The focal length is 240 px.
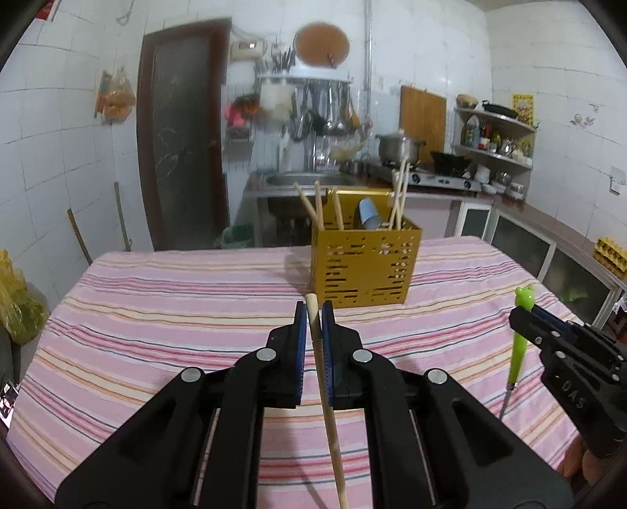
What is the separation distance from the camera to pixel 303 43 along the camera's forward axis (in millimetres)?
1133

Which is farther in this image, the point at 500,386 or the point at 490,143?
the point at 490,143

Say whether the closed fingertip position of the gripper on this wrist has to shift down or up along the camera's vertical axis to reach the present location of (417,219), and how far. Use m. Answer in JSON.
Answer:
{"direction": "up", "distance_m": 0.203}

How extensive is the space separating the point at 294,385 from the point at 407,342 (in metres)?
0.276

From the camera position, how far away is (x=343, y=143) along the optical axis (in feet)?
4.723

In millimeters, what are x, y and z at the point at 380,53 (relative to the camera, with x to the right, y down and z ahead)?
(472, -1382, 1236)

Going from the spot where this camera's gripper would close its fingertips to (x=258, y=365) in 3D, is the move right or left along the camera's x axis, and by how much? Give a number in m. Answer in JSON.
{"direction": "left", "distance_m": 0.018}

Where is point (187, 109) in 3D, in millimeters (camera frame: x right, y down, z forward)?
(-819, -912, 1233)

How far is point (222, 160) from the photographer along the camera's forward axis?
1.434 metres

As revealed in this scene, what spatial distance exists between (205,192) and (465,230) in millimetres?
1740

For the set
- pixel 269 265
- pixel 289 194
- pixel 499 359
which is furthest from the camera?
pixel 289 194

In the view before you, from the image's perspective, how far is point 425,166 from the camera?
1.456 m

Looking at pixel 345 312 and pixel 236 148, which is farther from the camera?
pixel 236 148

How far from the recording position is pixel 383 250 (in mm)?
326

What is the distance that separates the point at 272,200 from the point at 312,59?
3.311ft

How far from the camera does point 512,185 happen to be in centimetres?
140.4

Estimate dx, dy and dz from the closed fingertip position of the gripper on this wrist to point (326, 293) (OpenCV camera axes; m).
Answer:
(0.019, 0.030, 0.220)

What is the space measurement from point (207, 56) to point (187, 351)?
1.686 m

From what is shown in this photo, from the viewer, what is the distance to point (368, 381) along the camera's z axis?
6.8 cm

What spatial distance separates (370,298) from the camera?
0.362 metres

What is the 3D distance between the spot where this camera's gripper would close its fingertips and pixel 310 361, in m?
0.170

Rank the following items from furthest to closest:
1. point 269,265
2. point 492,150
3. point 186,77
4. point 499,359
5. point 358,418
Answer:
point 492,150 → point 186,77 → point 269,265 → point 499,359 → point 358,418

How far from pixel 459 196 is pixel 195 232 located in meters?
1.783

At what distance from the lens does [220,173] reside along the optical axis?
147.3 cm

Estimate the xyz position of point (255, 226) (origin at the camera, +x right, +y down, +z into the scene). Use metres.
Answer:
(-0.276, -0.109, 1.136)

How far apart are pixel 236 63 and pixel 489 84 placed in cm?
217.4

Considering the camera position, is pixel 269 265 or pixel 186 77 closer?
pixel 269 265
